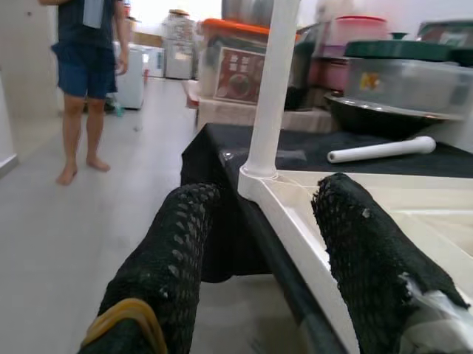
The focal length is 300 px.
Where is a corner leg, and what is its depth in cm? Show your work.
Location: (271, 81)
Edge pixels: (260, 86), (286, 90)
Size in pixels = sqrt((286 - 260)^2 + (90 - 86)^2) = 26 px
True size ≈ 3.2 cm
Depth = focal length * true size / size in pixels = 300 * 3.2 / 26 = 36.9 cm
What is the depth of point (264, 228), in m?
0.34
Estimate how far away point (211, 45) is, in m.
1.12
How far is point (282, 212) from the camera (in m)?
0.31
